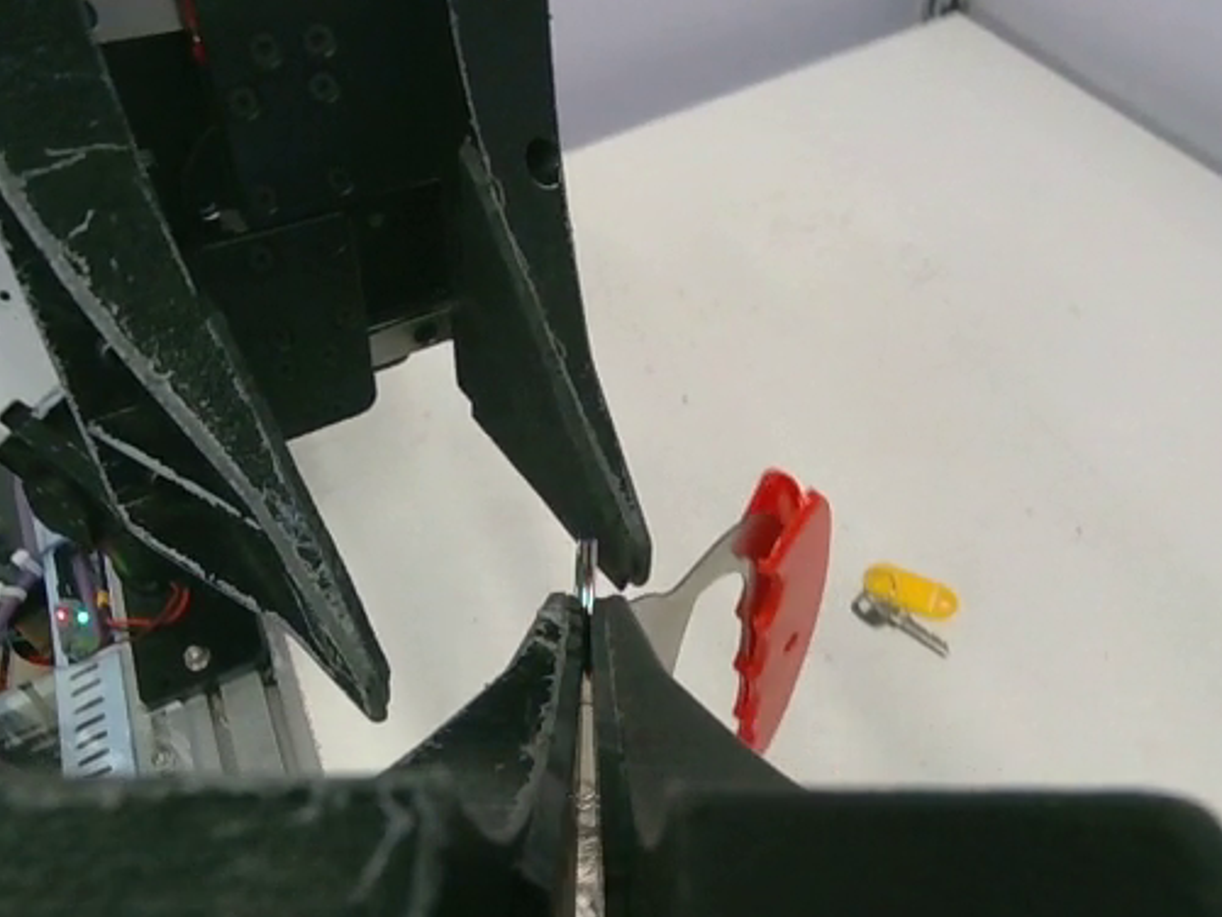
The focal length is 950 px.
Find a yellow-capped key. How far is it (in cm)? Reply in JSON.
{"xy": [891, 586], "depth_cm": 49.6}
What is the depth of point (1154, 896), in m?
0.031
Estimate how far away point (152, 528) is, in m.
0.188
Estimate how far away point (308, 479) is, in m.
0.591
